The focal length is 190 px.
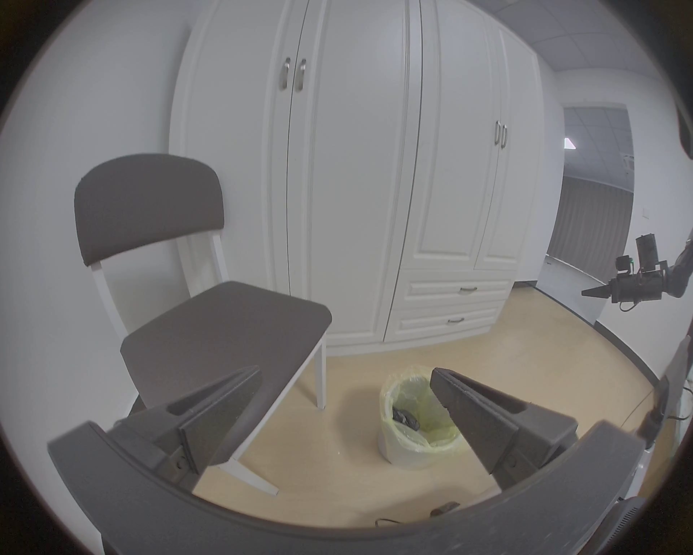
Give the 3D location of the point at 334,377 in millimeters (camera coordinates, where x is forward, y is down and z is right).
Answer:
(741, 422, -50)

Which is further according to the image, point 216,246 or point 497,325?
point 497,325

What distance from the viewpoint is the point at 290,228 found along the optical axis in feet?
1.83

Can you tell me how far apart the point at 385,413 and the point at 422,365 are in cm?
52.8

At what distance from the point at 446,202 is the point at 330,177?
1.391 feet

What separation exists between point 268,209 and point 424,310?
2.435 feet

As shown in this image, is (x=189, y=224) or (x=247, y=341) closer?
(x=247, y=341)

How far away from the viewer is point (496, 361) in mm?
806

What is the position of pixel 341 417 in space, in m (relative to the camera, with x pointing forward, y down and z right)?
(0.572, 0.498, -0.017)

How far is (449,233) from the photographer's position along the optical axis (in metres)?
0.67

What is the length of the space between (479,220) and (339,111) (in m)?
0.67

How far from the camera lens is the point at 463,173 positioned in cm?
56.8

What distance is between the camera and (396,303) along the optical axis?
2.485ft

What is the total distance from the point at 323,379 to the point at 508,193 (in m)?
1.06

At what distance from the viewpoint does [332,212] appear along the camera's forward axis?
1.841 feet

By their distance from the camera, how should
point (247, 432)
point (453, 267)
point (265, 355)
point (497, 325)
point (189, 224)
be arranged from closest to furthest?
point (247, 432) < point (265, 355) < point (189, 224) < point (453, 267) < point (497, 325)

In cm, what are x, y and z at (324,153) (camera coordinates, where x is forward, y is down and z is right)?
(47.9, -36.2, -6.3)

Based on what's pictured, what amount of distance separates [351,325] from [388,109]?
0.79 meters

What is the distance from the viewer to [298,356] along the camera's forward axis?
307mm

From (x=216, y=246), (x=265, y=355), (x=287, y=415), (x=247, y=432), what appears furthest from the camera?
(x=287, y=415)

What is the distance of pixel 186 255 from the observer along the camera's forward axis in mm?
509

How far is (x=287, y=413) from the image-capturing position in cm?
56.5

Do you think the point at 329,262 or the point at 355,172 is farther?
the point at 329,262
